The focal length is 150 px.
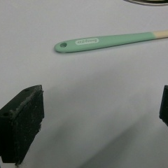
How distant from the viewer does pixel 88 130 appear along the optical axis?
12.8cm

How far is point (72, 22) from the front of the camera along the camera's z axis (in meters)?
0.20

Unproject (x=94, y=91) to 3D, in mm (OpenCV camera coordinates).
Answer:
(10, 7, 147)

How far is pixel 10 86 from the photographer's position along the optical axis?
0.15 m

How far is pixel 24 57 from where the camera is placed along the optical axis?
171 millimetres

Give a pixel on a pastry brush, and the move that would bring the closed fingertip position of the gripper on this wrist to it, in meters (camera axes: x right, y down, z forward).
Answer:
[136,36], offset (0.048, -0.062, 0.061)

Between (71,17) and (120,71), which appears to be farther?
(71,17)

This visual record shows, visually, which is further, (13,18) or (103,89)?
(13,18)

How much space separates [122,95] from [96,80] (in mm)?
29

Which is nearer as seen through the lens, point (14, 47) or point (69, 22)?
point (14, 47)

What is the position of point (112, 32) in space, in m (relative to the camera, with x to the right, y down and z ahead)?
(0.035, -0.064, 0.188)

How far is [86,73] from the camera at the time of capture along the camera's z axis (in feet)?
0.52

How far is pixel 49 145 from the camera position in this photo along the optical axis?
123 millimetres

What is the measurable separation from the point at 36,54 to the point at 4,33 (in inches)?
2.28

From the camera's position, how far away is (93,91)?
0.483ft

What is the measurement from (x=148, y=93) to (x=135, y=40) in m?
0.07

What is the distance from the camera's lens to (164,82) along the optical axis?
5.93 inches

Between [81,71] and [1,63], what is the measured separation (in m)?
0.09
